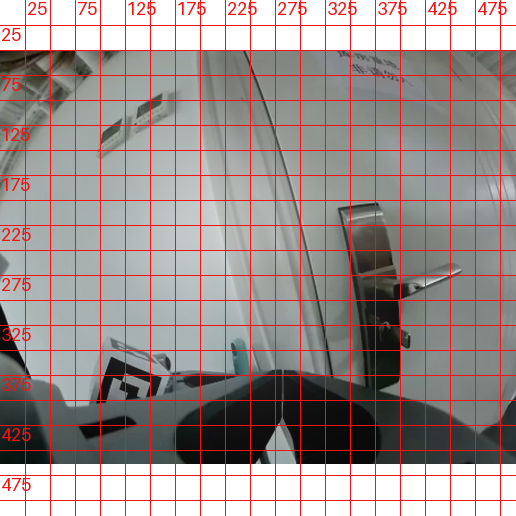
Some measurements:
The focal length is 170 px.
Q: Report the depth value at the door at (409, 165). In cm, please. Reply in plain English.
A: The door at (409, 165) lies at roughly 21.3 cm from the camera.
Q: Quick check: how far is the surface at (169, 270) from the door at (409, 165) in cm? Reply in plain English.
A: Straight-line distance, the surface at (169, 270) to the door at (409, 165): 44.9 cm.
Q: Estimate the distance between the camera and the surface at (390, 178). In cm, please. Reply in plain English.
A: The surface at (390, 178) sits 21.8 cm from the camera.
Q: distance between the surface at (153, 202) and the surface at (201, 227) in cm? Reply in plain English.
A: The surface at (153, 202) and the surface at (201, 227) sit about 10.5 cm from each other.
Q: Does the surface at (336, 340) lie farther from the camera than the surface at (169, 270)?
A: nope
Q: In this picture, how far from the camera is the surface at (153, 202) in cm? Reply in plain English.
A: The distance between the camera and the surface at (153, 202) comes out to 26.9 cm.
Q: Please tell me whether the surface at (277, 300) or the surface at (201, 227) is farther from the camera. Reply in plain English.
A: From the camera's viewpoint, the farther of the surface at (277, 300) and the surface at (201, 227) is the surface at (201, 227).
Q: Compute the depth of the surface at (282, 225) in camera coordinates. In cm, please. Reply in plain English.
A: The distance between the camera and the surface at (282, 225) comes out to 23.4 cm.
